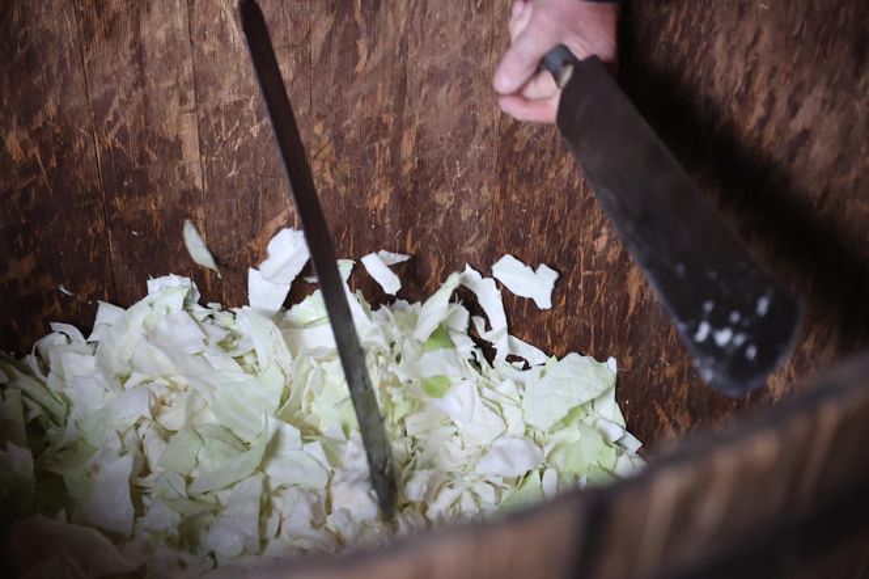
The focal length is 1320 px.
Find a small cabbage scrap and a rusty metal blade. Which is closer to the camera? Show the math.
Small cabbage scrap: pixel (526, 279), depth ~ 148.2 cm
Rusty metal blade: pixel (675, 235), depth ~ 99.9 cm
Depths: 99.9 < 148.2
Answer: rusty metal blade
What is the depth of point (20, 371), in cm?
144.0
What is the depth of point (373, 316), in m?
1.50
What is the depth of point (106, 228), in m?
1.46
